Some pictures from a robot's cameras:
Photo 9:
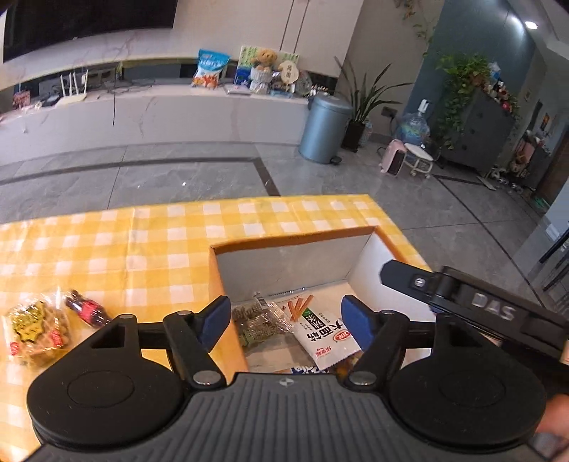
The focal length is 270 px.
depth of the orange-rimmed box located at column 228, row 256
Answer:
0.264 m
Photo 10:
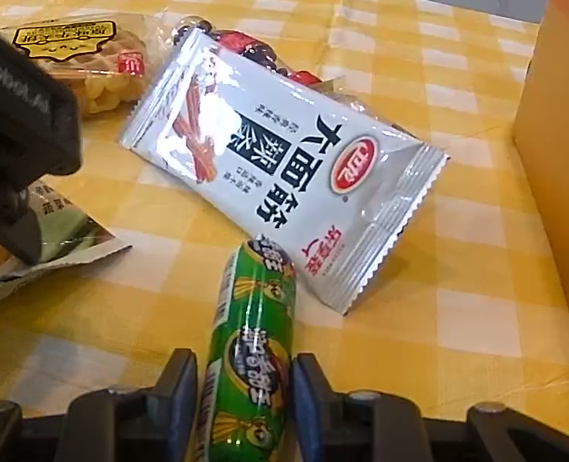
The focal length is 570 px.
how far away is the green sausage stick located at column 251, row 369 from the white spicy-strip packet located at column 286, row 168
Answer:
0.097 m
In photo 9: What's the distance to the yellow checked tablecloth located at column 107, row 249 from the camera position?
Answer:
0.330 m
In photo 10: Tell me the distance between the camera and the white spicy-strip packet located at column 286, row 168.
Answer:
0.208 m
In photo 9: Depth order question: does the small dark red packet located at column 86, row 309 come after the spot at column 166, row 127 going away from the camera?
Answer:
no
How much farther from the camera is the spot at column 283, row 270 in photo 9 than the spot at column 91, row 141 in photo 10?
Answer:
0.061 m
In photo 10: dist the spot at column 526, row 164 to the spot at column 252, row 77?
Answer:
0.139 m
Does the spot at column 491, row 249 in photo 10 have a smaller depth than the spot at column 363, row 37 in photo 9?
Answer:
yes
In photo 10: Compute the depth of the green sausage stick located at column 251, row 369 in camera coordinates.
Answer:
0.126 m
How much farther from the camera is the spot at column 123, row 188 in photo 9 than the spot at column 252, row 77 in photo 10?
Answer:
0.802 m
